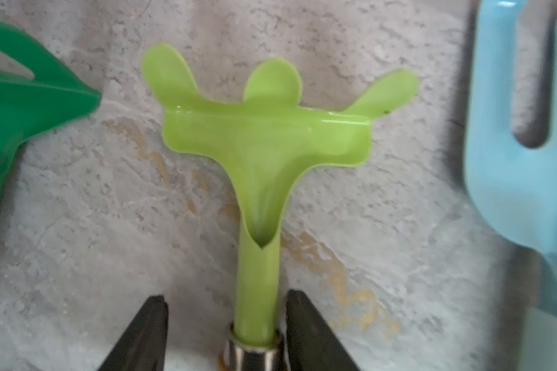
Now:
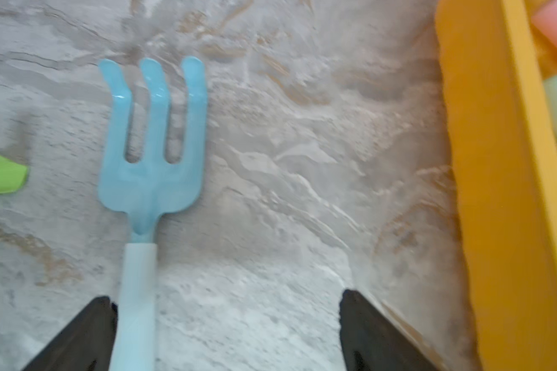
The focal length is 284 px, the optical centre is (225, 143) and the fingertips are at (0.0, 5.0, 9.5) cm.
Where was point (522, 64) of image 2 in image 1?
out of view
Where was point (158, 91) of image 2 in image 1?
out of view
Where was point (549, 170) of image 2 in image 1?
out of view
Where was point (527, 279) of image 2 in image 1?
out of view
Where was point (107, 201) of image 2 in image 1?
[492, 220]
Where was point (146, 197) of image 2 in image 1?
out of view
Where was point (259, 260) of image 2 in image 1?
out of view
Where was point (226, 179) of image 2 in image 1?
out of view
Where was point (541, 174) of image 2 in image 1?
out of view
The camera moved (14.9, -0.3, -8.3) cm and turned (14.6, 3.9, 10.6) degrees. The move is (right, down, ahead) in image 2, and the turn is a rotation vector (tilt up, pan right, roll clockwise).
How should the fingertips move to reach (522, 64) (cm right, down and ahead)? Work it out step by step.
Match in image 1: out of view, so can't triangulate
Depth ~ 11.1 cm
Right of the camera ~ 11.6 cm
Down from the camera ~ -2.9 cm
Offset = (right, down, depth) - fingertips = (11.6, -2.9, 11.1) - (0.0, 5.0, 9.5) = (11.6, -7.9, 1.6) cm
Would closing now pinch that exact spot? no
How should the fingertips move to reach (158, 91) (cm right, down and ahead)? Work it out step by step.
Match in image 1: out of view, so can't triangulate
Depth ~ 19.1 cm
Right of the camera ~ -4.5 cm
Down from the camera ~ -3.2 cm
Offset = (right, down, depth) - fingertips = (-4.5, -3.2, 19.1) - (0.0, 5.0, 9.5) = (-4.5, -8.2, 9.6) cm
Would closing now pinch that exact spot? no
